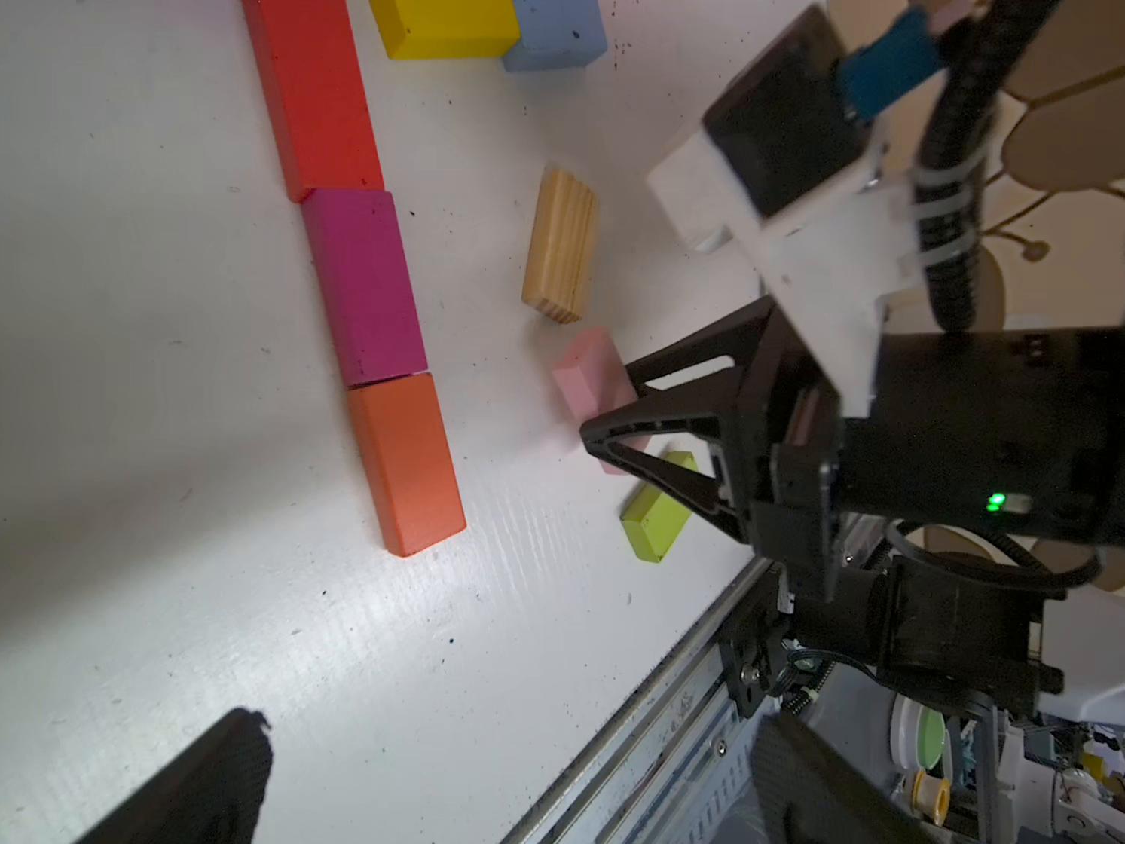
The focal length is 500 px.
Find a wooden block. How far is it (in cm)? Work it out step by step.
Location: (398, 425)
Edges: (387, 381), (427, 546)
Span in the image = sqrt((427 - 387)^2 + (546 - 381)^2) = 170 px
Actual span: about 5.8 cm
Depth = focal length * actual span / span in the image = 500 * 5.8 / 170 = 17.1 cm
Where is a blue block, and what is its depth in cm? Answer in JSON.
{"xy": [564, 35], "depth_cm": 23.1}
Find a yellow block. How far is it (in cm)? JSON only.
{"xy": [428, 29], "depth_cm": 18.9}
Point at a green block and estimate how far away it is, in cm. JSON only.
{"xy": [654, 519], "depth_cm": 27.5}
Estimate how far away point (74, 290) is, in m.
0.14
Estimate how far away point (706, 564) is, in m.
0.34
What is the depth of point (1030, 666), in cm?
27.8
